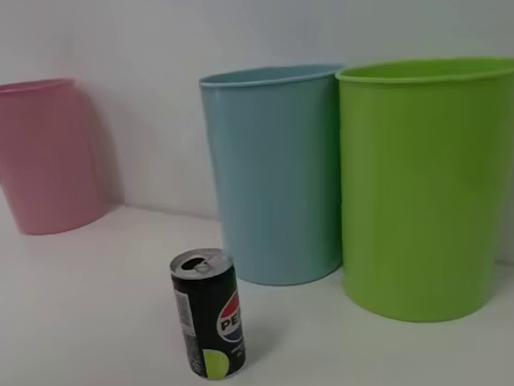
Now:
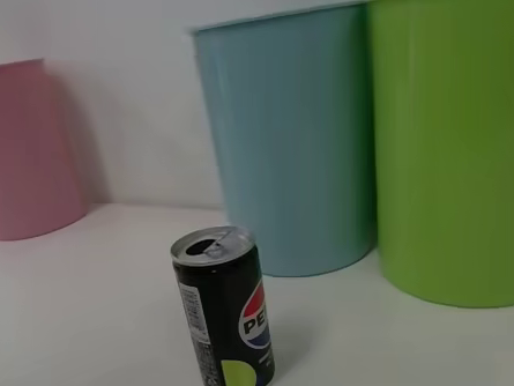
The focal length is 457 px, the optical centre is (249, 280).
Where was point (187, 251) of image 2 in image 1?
[182, 266]
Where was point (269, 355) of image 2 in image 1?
[241, 347]
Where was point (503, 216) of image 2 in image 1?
[430, 253]
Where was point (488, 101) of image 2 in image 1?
[418, 167]
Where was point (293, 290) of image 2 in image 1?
[270, 297]
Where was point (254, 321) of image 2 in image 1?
[229, 321]
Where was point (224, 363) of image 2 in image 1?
[205, 351]
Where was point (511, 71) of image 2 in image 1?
[434, 147]
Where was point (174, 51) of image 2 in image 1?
[188, 83]
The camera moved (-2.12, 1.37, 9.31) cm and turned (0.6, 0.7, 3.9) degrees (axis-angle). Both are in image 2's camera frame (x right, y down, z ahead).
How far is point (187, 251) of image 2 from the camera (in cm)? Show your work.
In image 1: (182, 266)
Lens distortion: small
Without the rotation = (182, 266) rotated by (-0.6, -0.7, -3.9) degrees = (176, 276)
Parallax in y = 276 - 251 = 25 px
Pixels from centre = 276 - 280 = -4 px
Depth = (focal length · move down - pixels from centre · move ahead) / parallax = (457 · 1.37 - (-4) · 9.31) / 25 = (626.09 - (-37.24)) / 25 = 663.33 / 25 = 26.5 cm
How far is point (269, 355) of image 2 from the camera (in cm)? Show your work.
In image 1: (241, 347)
Lens distortion: small
Without the rotation = (241, 347) rotated by (-0.6, -0.7, -3.9) degrees = (240, 352)
Parallax in x = 240 - 269 = -29 px
Pixels from centre = 240 - 249 = -9 px
Depth = (focal length · move right - pixels from centre · move ahead) / parallax = (457 · (-2.12) - (-9) · 9.31) / (-29) = (-968.84 - (-83.79)) / (-29) = -885.05 / (-29) = 30.5 cm
